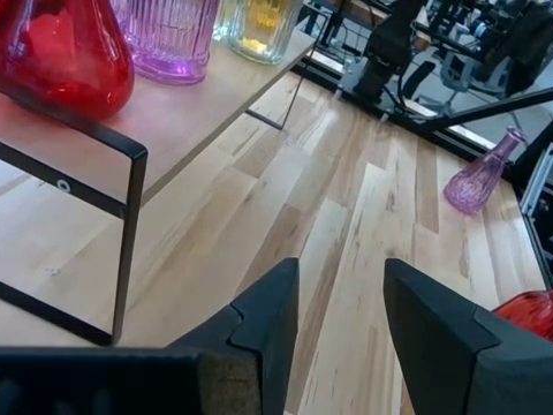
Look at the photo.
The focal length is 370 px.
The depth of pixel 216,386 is 38 mm.
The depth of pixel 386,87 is 751 mm.
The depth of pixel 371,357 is 344 mm.
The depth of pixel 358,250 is 446 mm.
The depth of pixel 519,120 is 724 mm.
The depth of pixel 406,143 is 714 mm.
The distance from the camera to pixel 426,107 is 846 mm.
